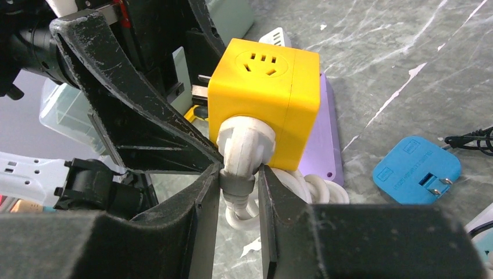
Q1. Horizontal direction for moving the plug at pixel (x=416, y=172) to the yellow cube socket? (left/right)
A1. Left.

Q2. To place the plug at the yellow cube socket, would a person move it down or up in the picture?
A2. Up.

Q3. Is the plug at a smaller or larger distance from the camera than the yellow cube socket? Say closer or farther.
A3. Farther.

